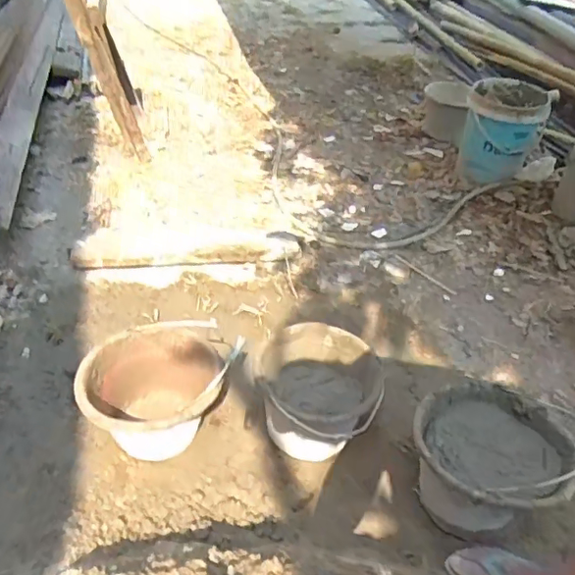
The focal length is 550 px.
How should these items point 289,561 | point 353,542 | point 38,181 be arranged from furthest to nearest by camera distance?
point 38,181 → point 353,542 → point 289,561

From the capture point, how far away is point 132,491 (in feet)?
3.896

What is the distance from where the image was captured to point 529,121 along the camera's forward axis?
2133 millimetres

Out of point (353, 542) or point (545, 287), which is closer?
point (353, 542)

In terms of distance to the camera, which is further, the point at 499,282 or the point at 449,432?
the point at 499,282

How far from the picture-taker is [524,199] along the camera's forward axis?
7.519ft

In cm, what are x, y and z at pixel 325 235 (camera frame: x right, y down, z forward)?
(14.4, -19.6, 211.5)

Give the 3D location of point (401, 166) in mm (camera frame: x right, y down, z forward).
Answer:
(528, -558, 2566)

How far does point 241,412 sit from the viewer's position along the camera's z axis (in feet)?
4.391

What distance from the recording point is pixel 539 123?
218.2 cm

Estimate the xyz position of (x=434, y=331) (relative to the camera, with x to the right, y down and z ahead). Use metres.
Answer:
(0.443, 0.132, 1.661)

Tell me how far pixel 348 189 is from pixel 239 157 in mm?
603

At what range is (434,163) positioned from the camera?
2.587 metres

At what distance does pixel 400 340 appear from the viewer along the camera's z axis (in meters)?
1.593

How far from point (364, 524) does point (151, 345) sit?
2.044 feet

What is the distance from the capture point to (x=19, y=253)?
1908mm

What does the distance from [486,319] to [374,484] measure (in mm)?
729

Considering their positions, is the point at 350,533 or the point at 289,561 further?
the point at 350,533

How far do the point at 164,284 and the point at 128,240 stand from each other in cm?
35.6

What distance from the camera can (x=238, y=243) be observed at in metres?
1.957

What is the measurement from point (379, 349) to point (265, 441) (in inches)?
18.13

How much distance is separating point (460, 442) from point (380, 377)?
0.693 feet

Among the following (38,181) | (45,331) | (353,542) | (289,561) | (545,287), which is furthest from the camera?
(38,181)
